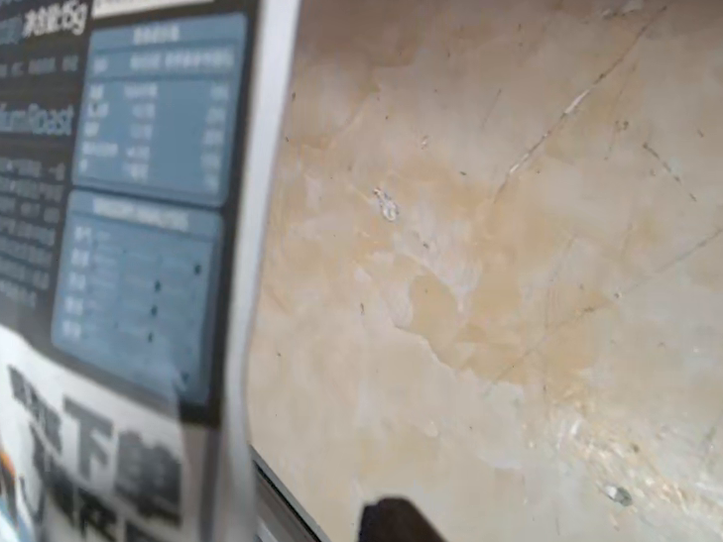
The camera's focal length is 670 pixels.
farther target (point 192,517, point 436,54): Point 436,54.
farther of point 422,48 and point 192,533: Point 422,48.
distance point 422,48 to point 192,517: 24.5 centimetres.
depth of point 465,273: 28.6 centimetres.
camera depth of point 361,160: 32.2 centimetres.
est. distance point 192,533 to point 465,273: 21.5 centimetres.
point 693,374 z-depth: 23.4 centimetres.
